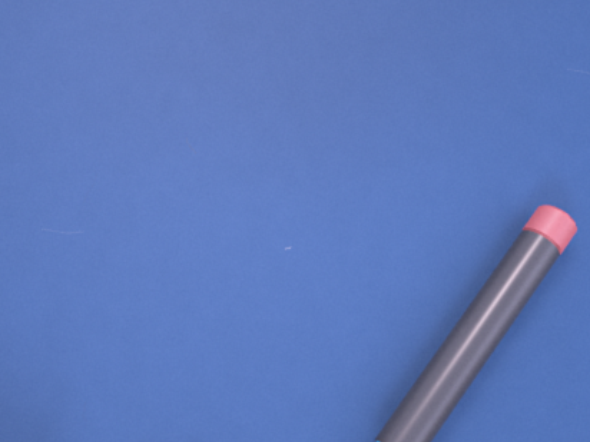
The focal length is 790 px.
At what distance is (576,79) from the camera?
0.256 m

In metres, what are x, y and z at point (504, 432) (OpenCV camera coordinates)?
(0.062, 0.062, 0.230)

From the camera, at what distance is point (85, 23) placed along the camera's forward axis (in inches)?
9.91

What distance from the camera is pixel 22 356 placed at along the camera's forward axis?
22.8 cm

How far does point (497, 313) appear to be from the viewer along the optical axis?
22.4 centimetres

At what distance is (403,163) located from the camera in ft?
0.809

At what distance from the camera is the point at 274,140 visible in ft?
0.808

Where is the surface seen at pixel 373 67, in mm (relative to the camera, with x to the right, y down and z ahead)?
(25, -49, 253)

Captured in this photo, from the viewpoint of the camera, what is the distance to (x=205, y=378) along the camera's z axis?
0.751ft

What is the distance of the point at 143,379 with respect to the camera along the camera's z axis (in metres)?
0.228

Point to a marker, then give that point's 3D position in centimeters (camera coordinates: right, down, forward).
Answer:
[466,349], at (4.8, 3.6, 22.1)

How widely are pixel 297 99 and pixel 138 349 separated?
91 millimetres
